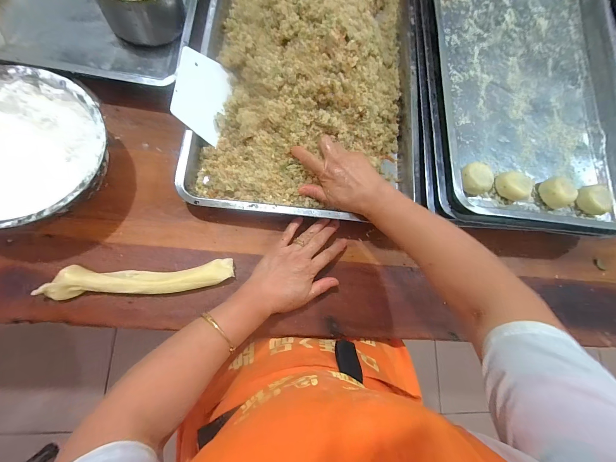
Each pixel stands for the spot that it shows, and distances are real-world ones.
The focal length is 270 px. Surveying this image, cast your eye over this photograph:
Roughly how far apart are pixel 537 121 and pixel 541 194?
0.16 m

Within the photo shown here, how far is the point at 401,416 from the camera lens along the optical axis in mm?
212

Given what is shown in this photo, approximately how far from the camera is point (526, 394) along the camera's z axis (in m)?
0.22

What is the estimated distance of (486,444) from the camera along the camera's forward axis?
228 millimetres

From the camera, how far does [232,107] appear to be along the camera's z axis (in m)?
0.48

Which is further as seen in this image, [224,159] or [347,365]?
[224,159]

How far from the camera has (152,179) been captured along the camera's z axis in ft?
1.48

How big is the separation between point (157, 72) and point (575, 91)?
82.3cm

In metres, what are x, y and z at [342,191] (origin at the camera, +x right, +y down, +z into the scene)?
(0.053, -0.060, 0.415)

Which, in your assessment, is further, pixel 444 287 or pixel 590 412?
pixel 444 287

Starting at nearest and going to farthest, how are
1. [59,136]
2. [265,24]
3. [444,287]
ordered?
[444,287] < [59,136] < [265,24]

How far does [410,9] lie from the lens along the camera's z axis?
0.57 metres

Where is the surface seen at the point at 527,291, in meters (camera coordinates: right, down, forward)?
(0.240, 0.066, 0.298)

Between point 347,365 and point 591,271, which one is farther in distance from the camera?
point 591,271

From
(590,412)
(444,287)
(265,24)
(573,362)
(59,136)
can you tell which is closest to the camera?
(590,412)

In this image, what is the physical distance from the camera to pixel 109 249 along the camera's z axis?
409 millimetres

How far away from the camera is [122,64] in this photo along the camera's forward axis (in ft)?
1.58

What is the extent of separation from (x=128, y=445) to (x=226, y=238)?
0.28 m

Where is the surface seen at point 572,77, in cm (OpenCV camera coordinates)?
(55.3, -32.1, 56.9)

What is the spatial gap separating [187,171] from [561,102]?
743 millimetres

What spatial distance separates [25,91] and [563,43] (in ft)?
3.27

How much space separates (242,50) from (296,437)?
0.56 metres

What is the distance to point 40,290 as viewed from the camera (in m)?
0.37
